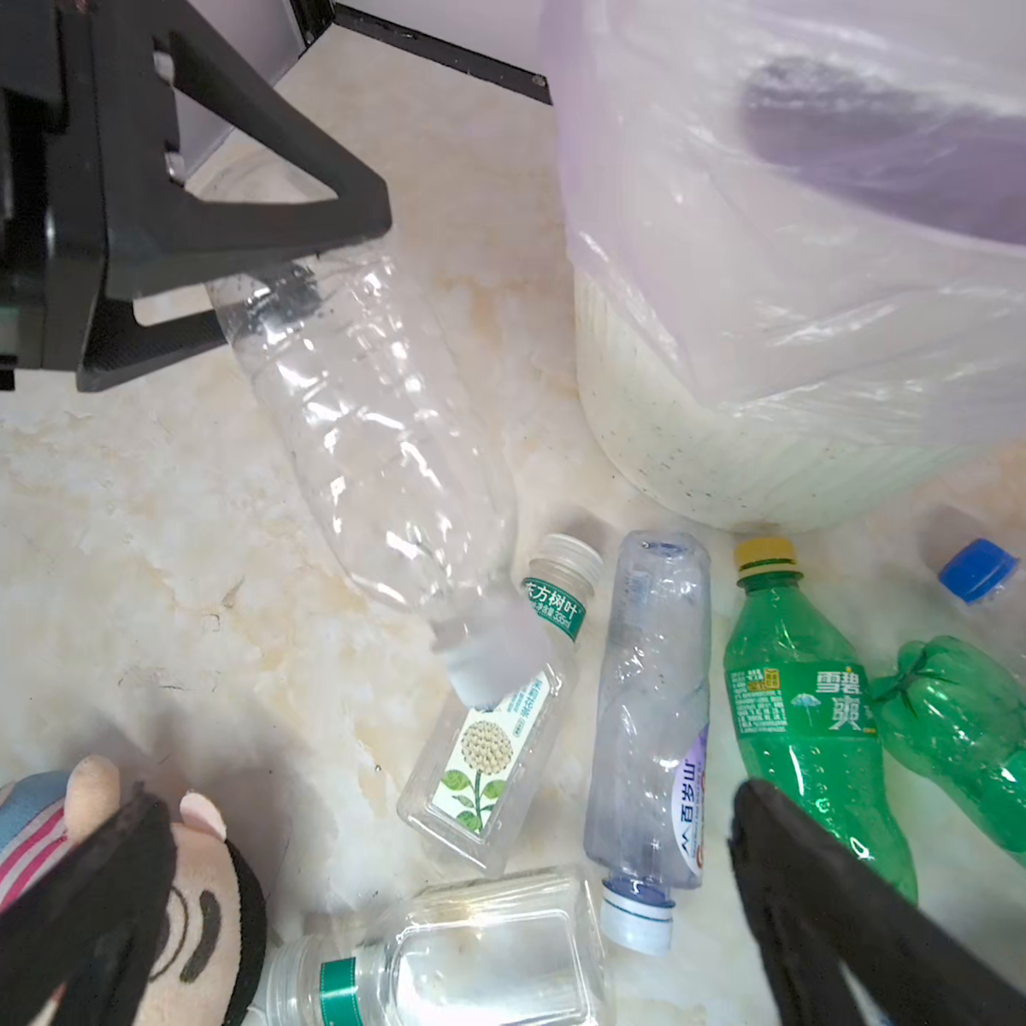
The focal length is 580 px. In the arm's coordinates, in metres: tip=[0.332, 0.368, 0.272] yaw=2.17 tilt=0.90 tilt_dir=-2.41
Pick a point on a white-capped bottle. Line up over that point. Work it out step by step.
White-capped bottle: at (476, 778)
Going straight down, the gripper lands at: (508, 781)
Gap right in the picture ≈ -0.014 m
Gap up in the picture ≈ 0.001 m
Picture right, in the arm's axes = (cos(yaw), sin(yaw)) = (cos(2.17), sin(2.17)) = (-0.564, 0.826)
Picture up, in the arm's axes = (-sin(yaw), cos(yaw)) = (-0.826, -0.564)
Move = gap right * picture right + gap up * picture up = -0.014 * (-0.564, 0.826) + 0.001 * (-0.826, -0.564) = (0.007, -0.012) m
Goal = tip + move = (0.332, 0.368) + (0.007, -0.012) = (0.339, 0.356) m
Distance to move = sqrt(0.007^2 + (-0.012)^2) = 0.014 m
Lined up already (within 0.02 m)? 0.014 < 0.02, so yes
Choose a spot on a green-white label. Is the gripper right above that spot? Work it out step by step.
Green-white label: at (801, 699)
Going straight down, the gripper lands at: (508, 781)
Gap right in the picture ≈ 0.137 m
Gap up in the picture ≈ 0.031 m
Picture right, in the arm's axes = (cos(yaw), sin(yaw)) = (cos(2.17), sin(2.17)) = (-0.564, 0.826)
Picture up, in the arm's axes = (-sin(yaw), cos(yaw)) = (-0.826, -0.564)
Move = gap right * picture right + gap up * picture up = 0.137 * (-0.564, 0.826) + 0.031 * (-0.826, -0.564) = (-0.103, 0.096) m
Goal = tip + move = (0.332, 0.368) + (-0.103, 0.096) = (0.229, 0.464) m
Distance to move = sqrt((-0.103)^2 + 0.096^2) = 0.141 m
Lined up (within 0.02 m)? 0.141 >= 0.02, so no
